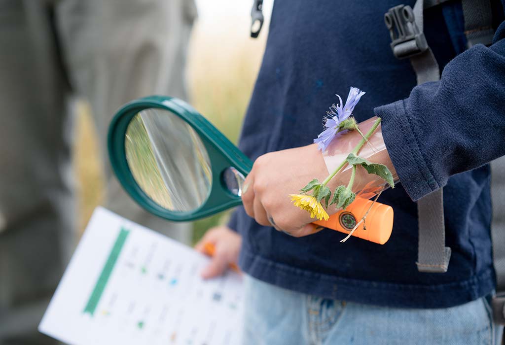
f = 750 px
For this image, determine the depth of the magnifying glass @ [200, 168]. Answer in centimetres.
It's about 58.7 cm away.
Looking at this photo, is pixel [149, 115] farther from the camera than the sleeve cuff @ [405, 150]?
yes
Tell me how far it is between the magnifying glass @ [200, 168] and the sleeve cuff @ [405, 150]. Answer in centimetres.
Just about 19.8 cm.
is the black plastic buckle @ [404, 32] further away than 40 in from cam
no
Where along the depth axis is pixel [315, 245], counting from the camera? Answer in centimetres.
Looks like 53.4 cm.
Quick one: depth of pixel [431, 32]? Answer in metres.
It's roughly 0.503 m from the lens.
